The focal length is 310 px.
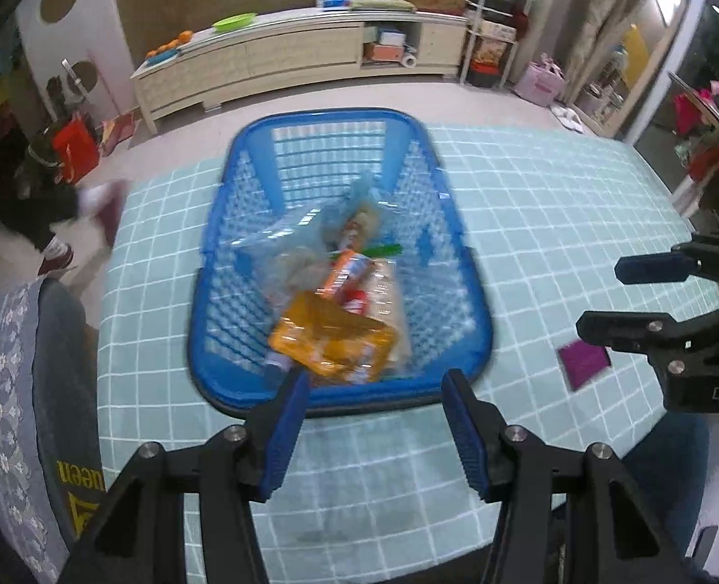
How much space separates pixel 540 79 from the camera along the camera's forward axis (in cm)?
123.2

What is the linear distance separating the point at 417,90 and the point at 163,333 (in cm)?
159.9

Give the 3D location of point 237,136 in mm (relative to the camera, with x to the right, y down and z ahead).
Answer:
(-115, -143, 240)

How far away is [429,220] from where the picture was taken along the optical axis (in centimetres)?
24.3

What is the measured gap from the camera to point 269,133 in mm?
260

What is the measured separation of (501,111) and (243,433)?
176.9 centimetres

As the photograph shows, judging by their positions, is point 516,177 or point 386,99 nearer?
point 516,177

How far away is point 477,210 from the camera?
0.37 meters

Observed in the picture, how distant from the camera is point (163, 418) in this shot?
0.24 metres

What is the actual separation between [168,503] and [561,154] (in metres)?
0.68

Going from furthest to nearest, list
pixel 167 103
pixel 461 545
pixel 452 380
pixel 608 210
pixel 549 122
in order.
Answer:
pixel 549 122, pixel 167 103, pixel 608 210, pixel 461 545, pixel 452 380

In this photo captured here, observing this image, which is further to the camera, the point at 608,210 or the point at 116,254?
the point at 608,210

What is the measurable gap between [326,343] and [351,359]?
2.3 cm

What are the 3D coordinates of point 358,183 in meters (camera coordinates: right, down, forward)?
(-0.002, -0.114, 0.308)

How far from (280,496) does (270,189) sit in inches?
11.77

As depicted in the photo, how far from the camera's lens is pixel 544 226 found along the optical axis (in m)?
0.37

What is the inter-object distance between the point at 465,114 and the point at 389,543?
1586 millimetres

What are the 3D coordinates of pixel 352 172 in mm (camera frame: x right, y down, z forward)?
(-9, -131, 318)

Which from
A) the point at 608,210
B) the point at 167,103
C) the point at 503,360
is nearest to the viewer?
the point at 503,360

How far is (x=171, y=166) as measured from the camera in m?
1.03

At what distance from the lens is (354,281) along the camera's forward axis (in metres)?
0.26

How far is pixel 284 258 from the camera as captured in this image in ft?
0.80

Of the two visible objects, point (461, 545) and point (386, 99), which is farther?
point (386, 99)
